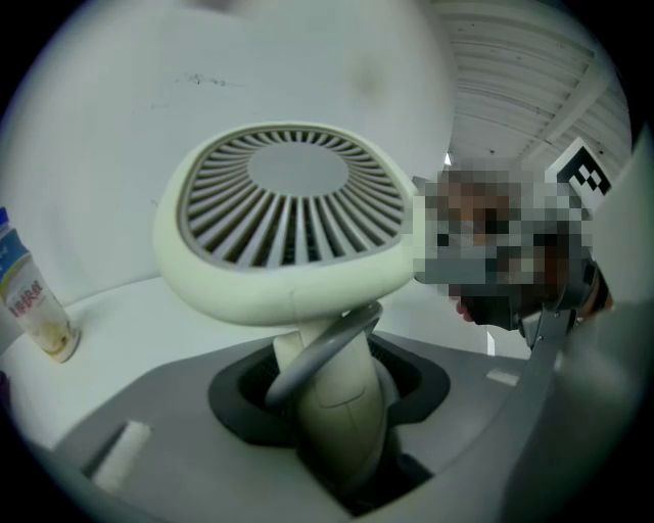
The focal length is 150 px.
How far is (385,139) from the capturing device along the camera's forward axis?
0.461 m

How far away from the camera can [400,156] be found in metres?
0.577

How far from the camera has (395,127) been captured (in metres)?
0.463

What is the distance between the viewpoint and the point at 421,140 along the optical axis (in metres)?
0.655

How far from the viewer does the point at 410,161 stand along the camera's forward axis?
665 mm

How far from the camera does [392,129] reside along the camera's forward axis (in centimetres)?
45.7

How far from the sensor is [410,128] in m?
0.531

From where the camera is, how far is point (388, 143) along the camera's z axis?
0.483 meters
